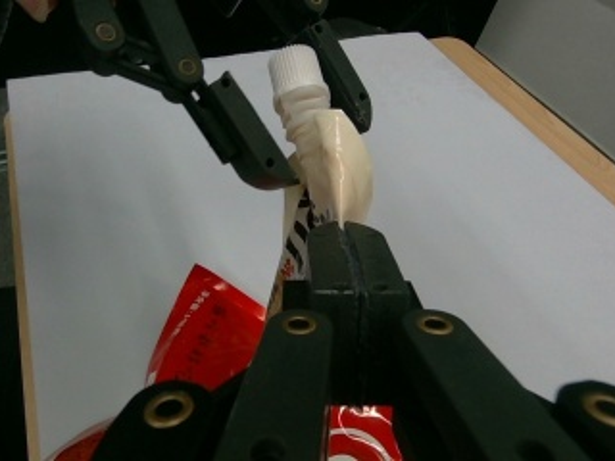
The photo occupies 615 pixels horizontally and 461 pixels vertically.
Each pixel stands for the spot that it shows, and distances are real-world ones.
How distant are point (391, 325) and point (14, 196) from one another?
35.9cm

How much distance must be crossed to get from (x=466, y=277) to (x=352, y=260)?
26.8cm

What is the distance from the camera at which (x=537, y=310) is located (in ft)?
1.04

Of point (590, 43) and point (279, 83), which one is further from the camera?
point (590, 43)

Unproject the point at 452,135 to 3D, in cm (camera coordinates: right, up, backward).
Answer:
(15.3, 10.1, -44.1)

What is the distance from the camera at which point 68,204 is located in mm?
330

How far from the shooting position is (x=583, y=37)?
132.2 centimetres

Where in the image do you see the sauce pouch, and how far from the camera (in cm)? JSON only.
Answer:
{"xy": [335, 177], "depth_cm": 9.9}

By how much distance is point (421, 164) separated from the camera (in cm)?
40.7

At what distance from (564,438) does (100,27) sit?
13.8 cm

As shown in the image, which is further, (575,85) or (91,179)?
(575,85)

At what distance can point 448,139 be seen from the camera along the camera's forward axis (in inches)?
17.17

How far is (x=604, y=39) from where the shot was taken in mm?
1274

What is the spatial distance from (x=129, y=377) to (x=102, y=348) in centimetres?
2.7

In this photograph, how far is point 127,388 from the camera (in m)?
0.25

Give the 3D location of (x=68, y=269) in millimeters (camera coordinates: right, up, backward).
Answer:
(-170, -28, -294)

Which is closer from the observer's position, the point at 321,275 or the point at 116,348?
the point at 321,275

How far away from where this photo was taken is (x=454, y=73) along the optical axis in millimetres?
519
